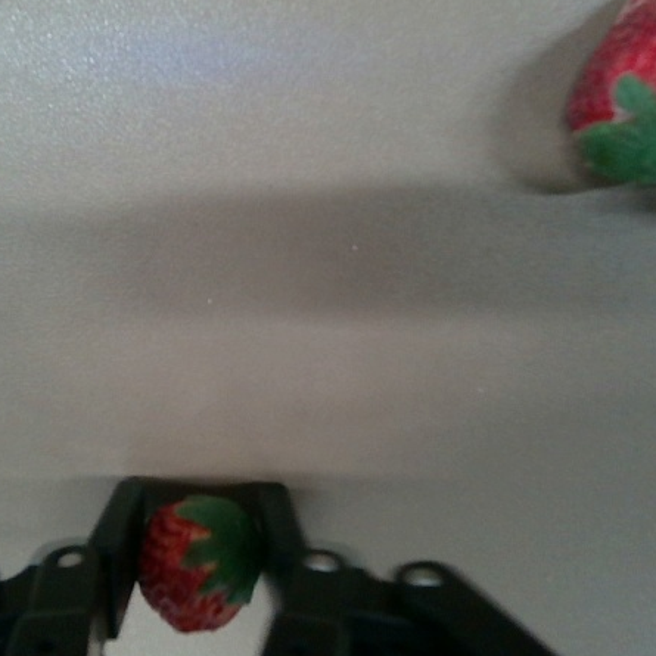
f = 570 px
object width the strawberry ... 2.9 cm
measured depth of the strawberry ... 13.3 cm
